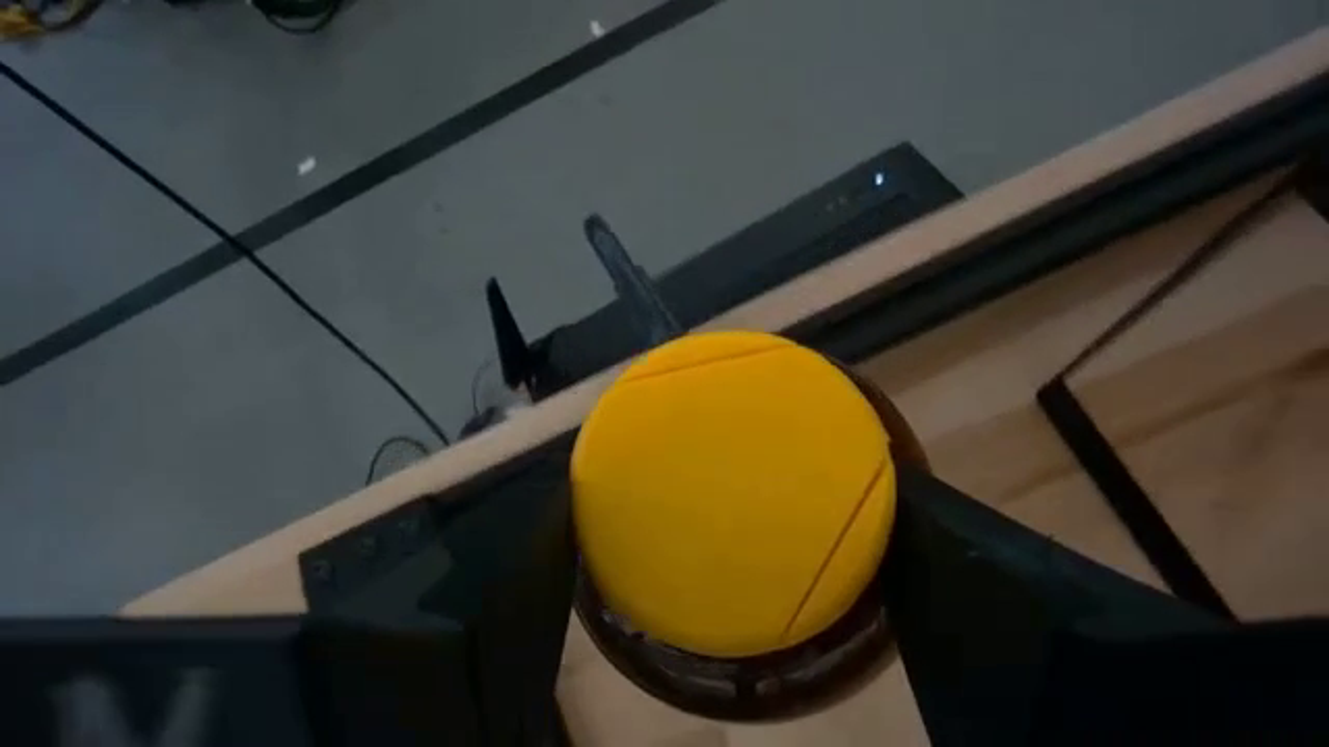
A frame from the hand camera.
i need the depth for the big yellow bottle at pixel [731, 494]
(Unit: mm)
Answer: 89
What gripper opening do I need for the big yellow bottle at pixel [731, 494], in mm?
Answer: 44
